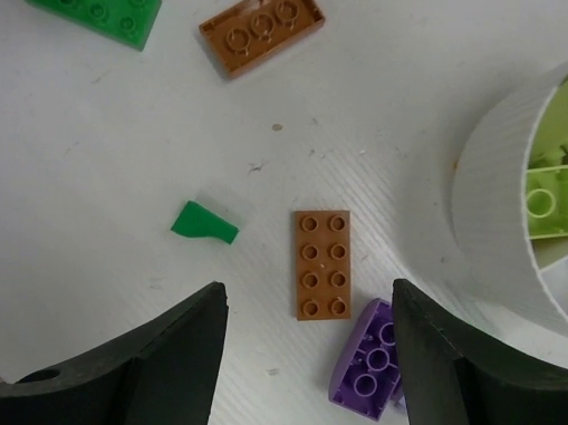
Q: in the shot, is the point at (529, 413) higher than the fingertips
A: no
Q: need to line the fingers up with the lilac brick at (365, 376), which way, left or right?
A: right
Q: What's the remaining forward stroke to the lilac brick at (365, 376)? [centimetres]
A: 1.7
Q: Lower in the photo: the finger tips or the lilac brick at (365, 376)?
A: the lilac brick at (365, 376)
